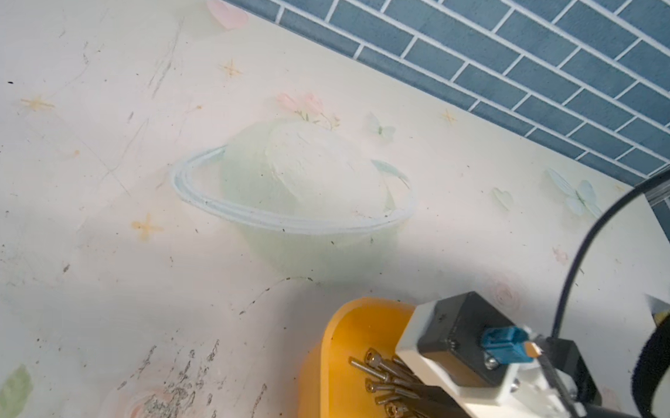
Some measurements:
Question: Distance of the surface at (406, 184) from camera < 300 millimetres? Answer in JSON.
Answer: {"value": false}

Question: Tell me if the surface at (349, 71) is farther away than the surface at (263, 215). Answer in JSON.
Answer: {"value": true}

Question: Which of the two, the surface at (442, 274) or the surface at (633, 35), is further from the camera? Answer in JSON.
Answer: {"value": "surface at (633, 35)"}

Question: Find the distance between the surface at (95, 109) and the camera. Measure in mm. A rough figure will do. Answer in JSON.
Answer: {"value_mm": 325}

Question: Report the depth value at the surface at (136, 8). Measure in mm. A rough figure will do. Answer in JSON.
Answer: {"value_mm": 413}

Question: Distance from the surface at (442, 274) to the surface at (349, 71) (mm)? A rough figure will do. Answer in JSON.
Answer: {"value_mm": 282}

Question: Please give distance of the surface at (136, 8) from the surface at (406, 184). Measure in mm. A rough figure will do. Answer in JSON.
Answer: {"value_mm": 348}

